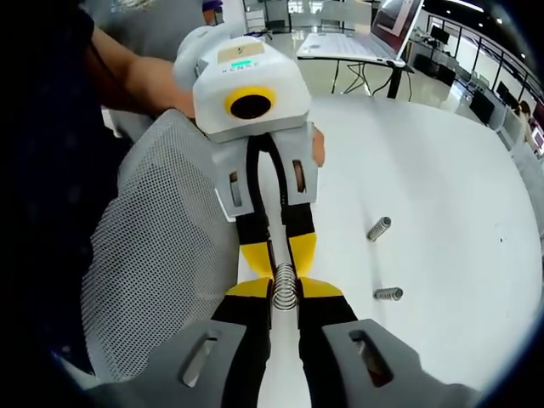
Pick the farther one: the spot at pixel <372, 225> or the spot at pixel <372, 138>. The spot at pixel <372, 138>
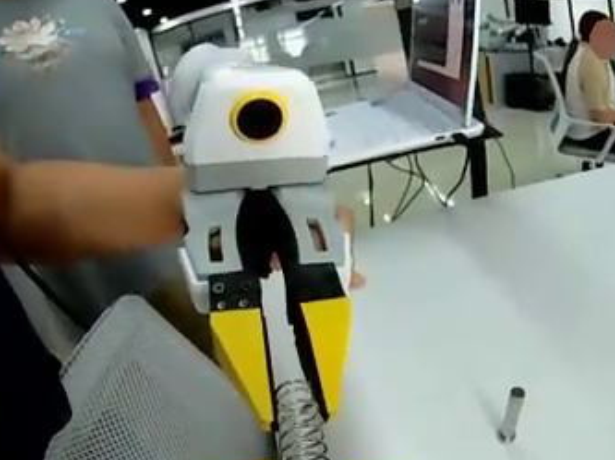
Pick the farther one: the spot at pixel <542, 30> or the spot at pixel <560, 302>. The spot at pixel <542, 30>
